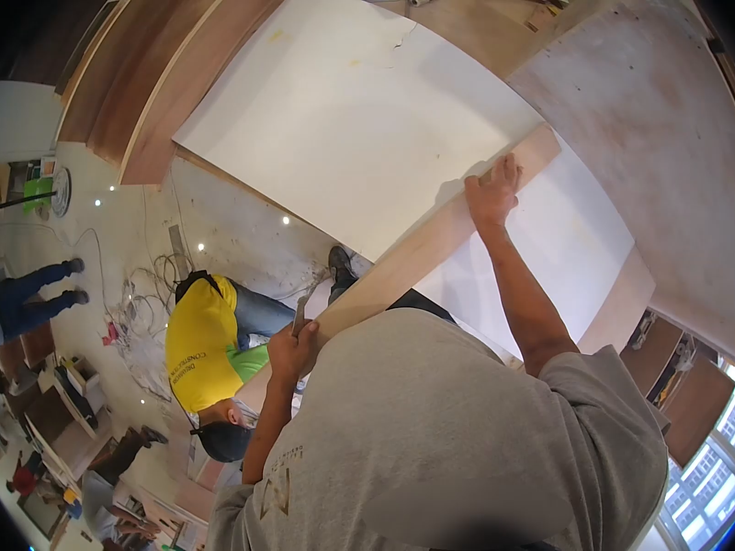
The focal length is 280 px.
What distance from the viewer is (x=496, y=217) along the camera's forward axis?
43.2cm

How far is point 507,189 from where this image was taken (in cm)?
43.5

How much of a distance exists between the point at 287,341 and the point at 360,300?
15.8 centimetres

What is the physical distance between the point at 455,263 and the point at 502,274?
0.143m

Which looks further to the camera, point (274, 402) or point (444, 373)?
point (274, 402)

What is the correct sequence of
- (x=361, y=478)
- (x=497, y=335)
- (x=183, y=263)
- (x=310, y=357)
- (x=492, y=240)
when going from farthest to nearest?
(x=183, y=263) > (x=497, y=335) > (x=310, y=357) > (x=492, y=240) > (x=361, y=478)

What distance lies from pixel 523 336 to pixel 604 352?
0.477 ft

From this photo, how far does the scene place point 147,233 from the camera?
1.225 m

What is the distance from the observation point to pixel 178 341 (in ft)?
2.697

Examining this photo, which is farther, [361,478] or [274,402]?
[274,402]

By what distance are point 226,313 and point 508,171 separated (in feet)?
3.326

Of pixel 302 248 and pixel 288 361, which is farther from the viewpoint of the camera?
pixel 302 248

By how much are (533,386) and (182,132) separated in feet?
2.356

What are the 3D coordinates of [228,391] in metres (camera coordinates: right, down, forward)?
(-0.464, 0.383, 0.802)

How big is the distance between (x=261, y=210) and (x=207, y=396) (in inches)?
34.23

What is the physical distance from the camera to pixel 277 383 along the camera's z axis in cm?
45.9

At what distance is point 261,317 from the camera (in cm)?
112.4

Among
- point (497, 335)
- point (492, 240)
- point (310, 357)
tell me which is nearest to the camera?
point (492, 240)

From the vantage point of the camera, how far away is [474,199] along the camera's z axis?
44.7cm

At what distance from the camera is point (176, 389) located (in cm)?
78.0

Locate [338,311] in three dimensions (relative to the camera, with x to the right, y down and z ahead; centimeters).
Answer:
(-5.7, 7.0, 54.5)

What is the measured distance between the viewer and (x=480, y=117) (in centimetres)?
48.4

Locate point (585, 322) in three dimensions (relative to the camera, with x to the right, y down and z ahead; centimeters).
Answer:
(62.2, 12.9, 62.1)
